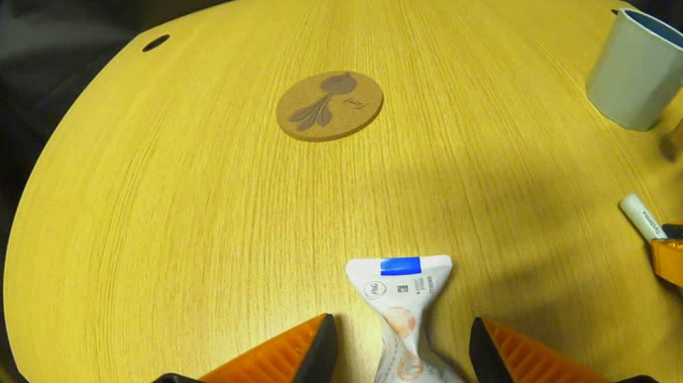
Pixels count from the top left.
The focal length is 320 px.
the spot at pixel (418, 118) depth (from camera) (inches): 8.7
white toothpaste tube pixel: (413, 377)
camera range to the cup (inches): 5.1
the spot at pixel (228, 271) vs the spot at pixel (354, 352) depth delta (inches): 1.5
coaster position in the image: (329, 104)
